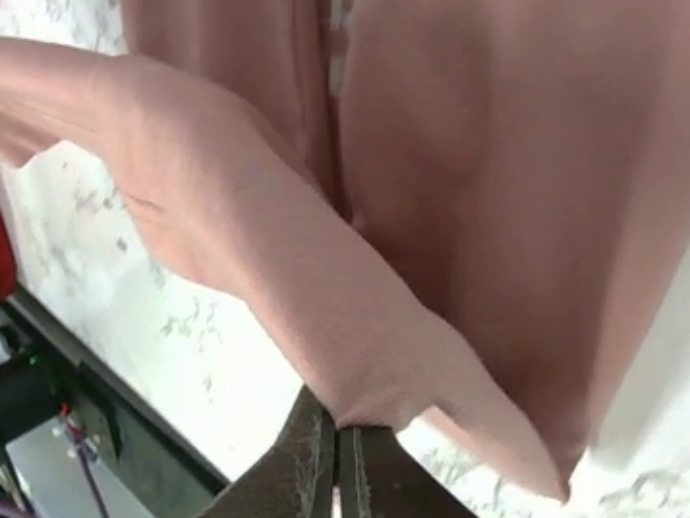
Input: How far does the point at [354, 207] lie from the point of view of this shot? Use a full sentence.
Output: The scene depth at the point at [354, 207] is 9.5 inches.
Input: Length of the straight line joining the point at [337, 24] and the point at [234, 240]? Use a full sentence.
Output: Measured point to point, the point at [337, 24] and the point at [234, 240] are 3.9 inches apart.
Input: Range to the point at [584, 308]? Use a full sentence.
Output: The camera sees the point at [584, 308] at a depth of 7.7 inches.
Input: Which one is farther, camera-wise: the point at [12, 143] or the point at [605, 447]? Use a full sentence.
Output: Between the point at [12, 143] and the point at [605, 447], the greater distance from the camera belongs to the point at [12, 143].
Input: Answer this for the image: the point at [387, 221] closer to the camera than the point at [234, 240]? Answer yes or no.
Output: No.
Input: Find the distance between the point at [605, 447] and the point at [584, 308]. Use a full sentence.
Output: The Euclidean distance from the point at [605, 447] to the point at [584, 308] measures 2.1 inches.
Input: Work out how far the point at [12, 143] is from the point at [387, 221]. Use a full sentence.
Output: The vector from the point at [12, 143] to the point at [387, 221] has a length of 5.4 inches.
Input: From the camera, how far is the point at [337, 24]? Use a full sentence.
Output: Relative to the camera, the point at [337, 24] sits at a depth of 9.0 inches.
